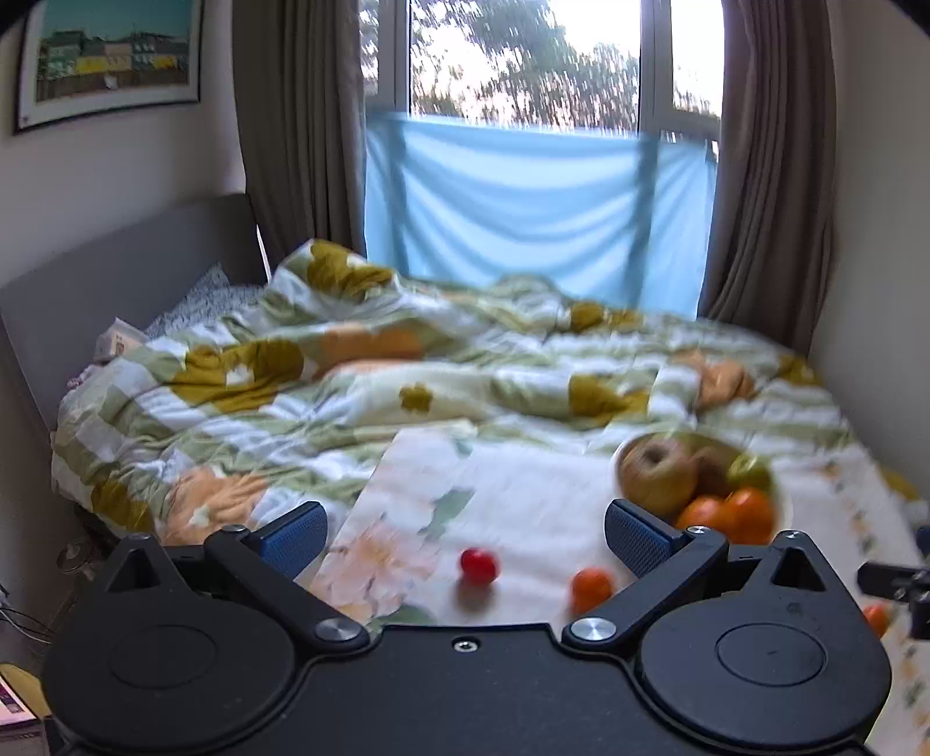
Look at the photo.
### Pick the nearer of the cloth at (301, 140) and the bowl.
bowl

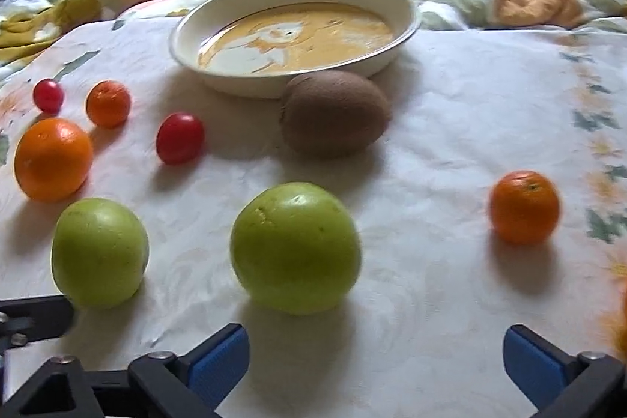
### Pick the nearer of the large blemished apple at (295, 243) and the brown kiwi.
large blemished apple

